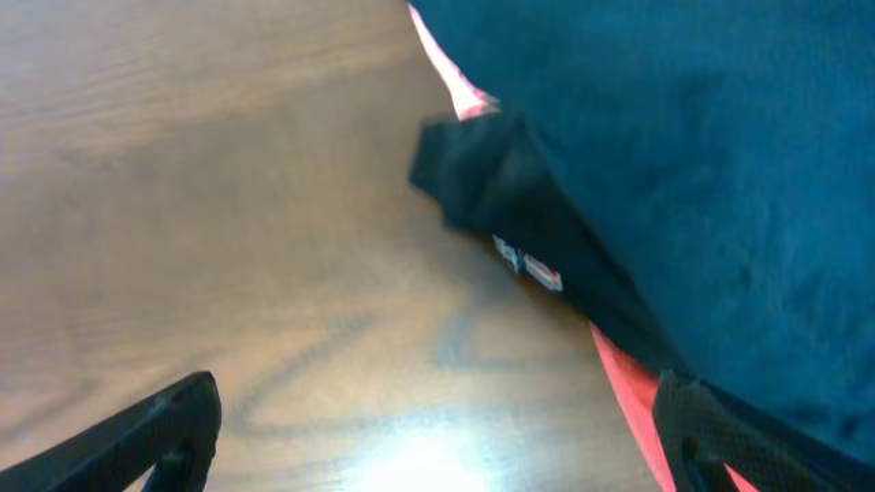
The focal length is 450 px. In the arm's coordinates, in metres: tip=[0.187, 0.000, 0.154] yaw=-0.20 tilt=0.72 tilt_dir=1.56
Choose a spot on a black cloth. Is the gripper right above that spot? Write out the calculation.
Black cloth: pixel (520, 205)
Going straight down, the gripper lands at: (483, 383)
Gap right in the picture ≈ 0.024 m
Gap up in the picture ≈ 0.096 m
Picture right, in the arm's axes = (cos(yaw), sin(yaw)) = (cos(-0.20), sin(-0.20)) = (0.980, -0.199)
Picture up, in the arm's axes = (-sin(yaw), cos(yaw)) = (0.199, 0.980)
Move = gap right × picture right + gap up × picture up = 0.024 × (0.980, -0.199) + 0.096 × (0.199, 0.980) = (0.043, 0.089) m
New position = tip + move = (0.187, 0.000) + (0.043, 0.089) = (0.230, 0.089) m
Length of the move = √(0.043² + 0.089²) = 0.099 m
Lined up (within 0.02 m)? 0.099 ≥ 0.02, so no
